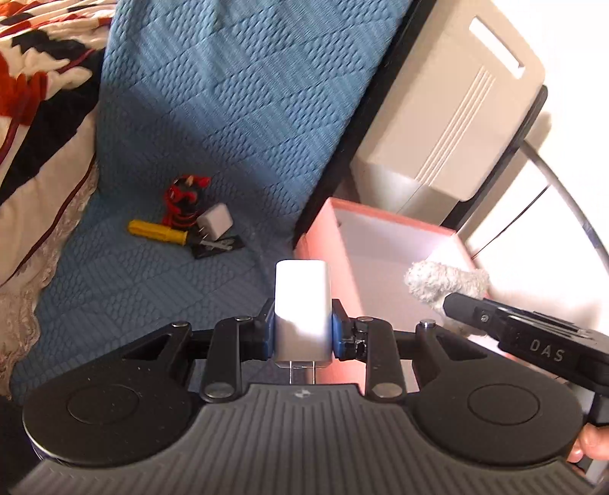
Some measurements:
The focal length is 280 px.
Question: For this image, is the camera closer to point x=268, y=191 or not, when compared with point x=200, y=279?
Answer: no

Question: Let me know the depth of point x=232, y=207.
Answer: 465mm

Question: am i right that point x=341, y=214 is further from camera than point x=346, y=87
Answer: yes

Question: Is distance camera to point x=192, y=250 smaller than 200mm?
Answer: no

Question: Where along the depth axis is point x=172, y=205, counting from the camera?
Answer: 377mm

